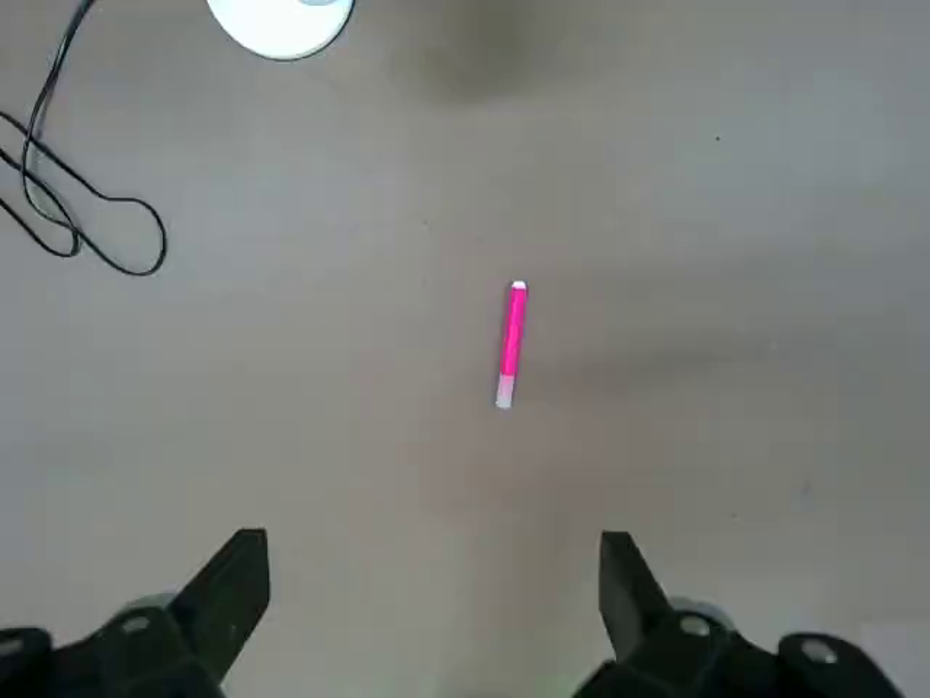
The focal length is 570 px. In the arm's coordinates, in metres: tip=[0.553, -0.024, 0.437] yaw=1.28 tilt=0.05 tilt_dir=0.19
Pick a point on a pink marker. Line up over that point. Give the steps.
Pink marker: at (518, 290)
Where the gripper would land: (456, 333)
Error right in the picture ≈ 0.062 m
Error up in the picture ≈ 0.046 m
Picture right, in the arm's axes = (cos(yaw), sin(yaw)) = (cos(1.28), sin(1.28)) = (0.287, 0.958)
Picture up, in the arm's axes = (-sin(yaw), cos(yaw)) = (-0.958, 0.287)
Move = error right * picture right + error up * picture up = 0.062 * (0.287, 0.958) + 0.046 * (-0.958, 0.287) = (-0.026, 0.073) m
Target = tip + move = (0.553, -0.024) + (-0.026, 0.073) = (0.527, 0.049) m
Distance to move = sqrt((-0.026)^2 + 0.073^2) = 0.077 m
Lined up before the move (within 0.02 m)? 0.077 >= 0.02, so no
